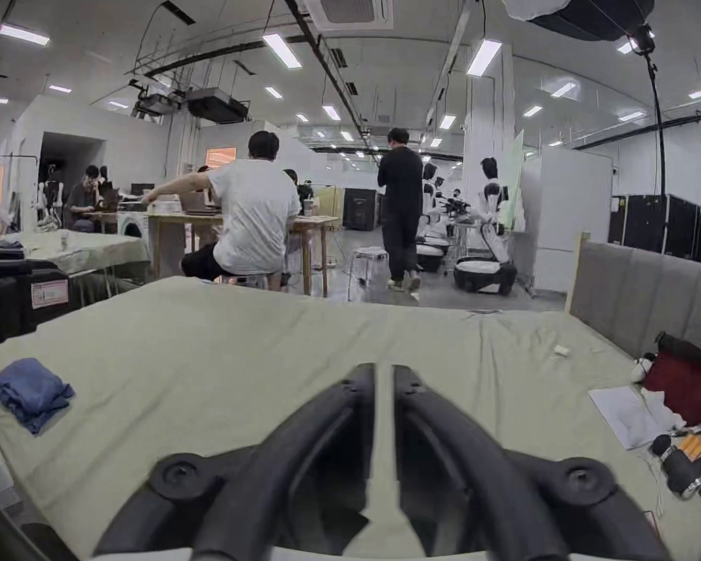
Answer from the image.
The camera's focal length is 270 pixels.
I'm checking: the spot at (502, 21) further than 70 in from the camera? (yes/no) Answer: Yes.
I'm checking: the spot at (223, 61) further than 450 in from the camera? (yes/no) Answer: No.
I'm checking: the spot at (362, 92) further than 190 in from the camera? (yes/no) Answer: Yes.
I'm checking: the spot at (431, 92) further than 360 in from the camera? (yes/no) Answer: No.
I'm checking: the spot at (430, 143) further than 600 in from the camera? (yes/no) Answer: No.
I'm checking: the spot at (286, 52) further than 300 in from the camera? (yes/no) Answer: No.
